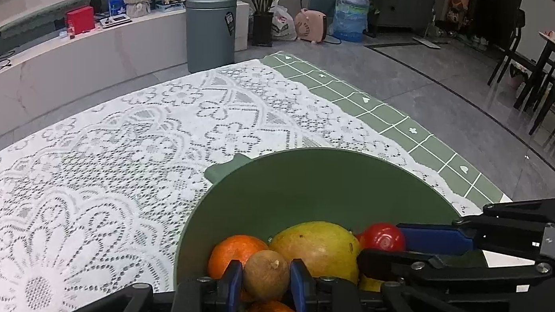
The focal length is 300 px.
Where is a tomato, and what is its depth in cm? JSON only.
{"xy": [381, 236], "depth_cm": 16.6}
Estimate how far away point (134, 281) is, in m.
0.217
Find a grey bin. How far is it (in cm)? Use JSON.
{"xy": [211, 14], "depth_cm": 114.9}
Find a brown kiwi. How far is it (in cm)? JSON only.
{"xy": [266, 274], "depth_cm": 13.5}
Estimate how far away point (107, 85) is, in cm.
124.7
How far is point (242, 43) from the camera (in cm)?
160.0
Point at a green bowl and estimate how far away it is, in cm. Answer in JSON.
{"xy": [260, 197], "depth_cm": 21.4}
